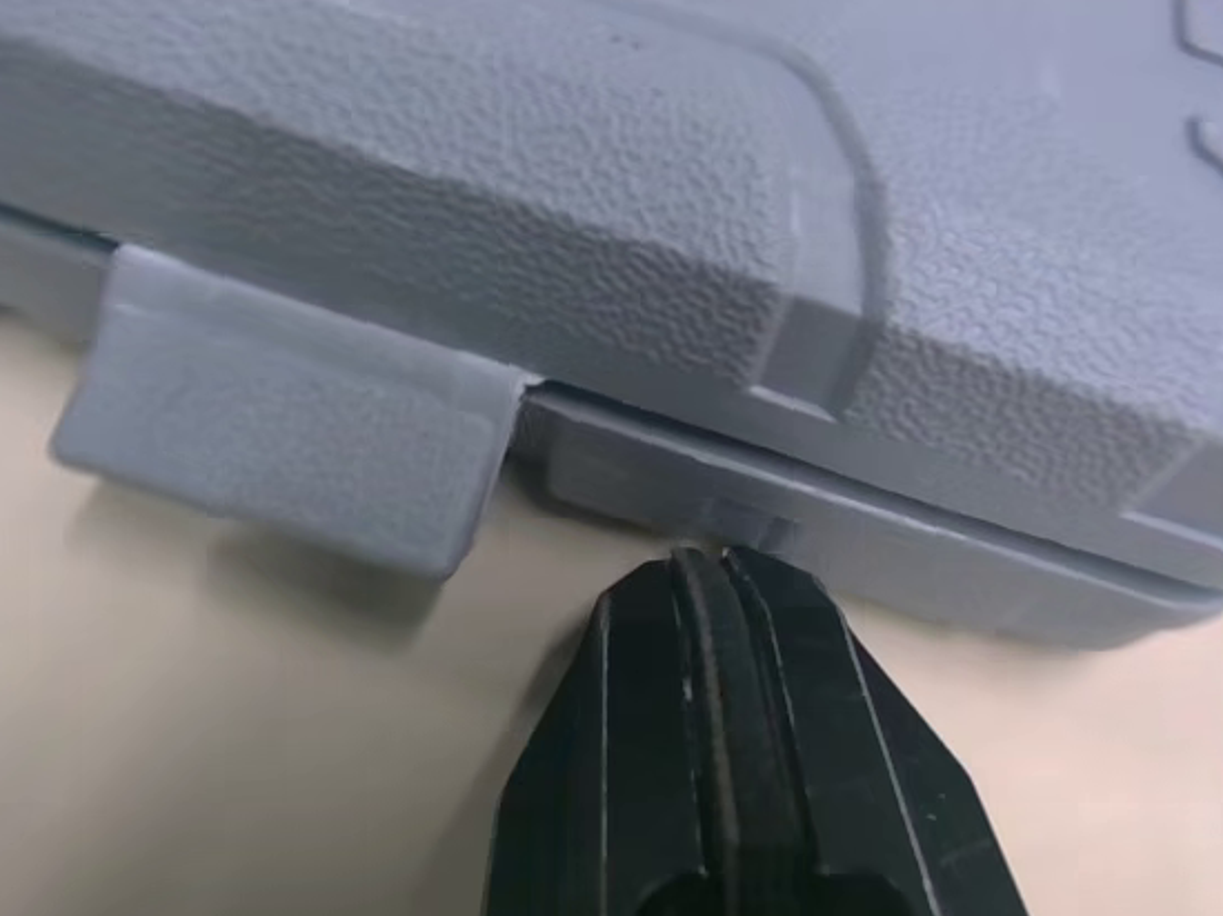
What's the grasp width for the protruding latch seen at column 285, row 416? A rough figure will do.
2 centimeters
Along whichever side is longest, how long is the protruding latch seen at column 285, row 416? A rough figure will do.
3 centimeters
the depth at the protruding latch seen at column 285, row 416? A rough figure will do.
7 centimeters
